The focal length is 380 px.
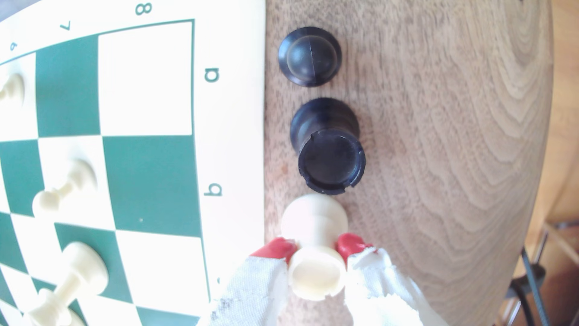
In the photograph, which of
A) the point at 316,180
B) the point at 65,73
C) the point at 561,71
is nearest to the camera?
the point at 316,180

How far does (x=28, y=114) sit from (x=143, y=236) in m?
0.076

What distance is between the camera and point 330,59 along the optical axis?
0.275 ft

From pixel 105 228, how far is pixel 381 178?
105 millimetres

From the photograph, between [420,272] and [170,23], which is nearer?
[170,23]

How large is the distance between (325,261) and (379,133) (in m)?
0.044

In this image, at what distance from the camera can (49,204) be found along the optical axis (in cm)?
9.4

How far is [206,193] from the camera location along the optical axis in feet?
0.395

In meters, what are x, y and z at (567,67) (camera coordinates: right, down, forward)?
(0.687, -0.269, 0.684)

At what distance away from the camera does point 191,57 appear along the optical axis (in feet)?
0.350

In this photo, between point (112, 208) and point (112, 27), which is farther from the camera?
point (112, 208)

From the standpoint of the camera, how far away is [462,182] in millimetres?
120

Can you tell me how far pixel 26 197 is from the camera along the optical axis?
123 millimetres

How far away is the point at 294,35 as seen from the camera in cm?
10.2

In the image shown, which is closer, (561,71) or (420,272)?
(420,272)

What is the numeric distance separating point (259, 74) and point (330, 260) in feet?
0.190

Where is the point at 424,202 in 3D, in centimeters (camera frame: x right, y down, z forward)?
(4.1, 1.1, 12.2)

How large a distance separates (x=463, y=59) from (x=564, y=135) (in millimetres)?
902

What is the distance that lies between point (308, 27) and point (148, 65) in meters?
0.053

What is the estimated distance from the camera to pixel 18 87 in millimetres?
104

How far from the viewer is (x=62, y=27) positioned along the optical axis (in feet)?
0.332

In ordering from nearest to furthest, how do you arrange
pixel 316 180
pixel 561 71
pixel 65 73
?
1. pixel 316 180
2. pixel 65 73
3. pixel 561 71

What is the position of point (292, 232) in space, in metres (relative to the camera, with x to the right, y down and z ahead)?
(-0.004, 0.019, 0.112)
